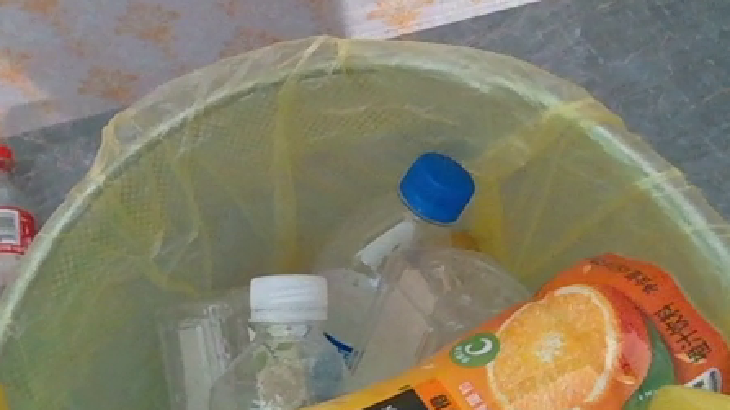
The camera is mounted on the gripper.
In this photo, which way must the bin near (218, 183) travel vertically to reach the white cap near (280, 298): up or down?
down
Can you tell me if the white cap near (280, 298) is too wide for a gripper that opens to 4 centimeters?
no
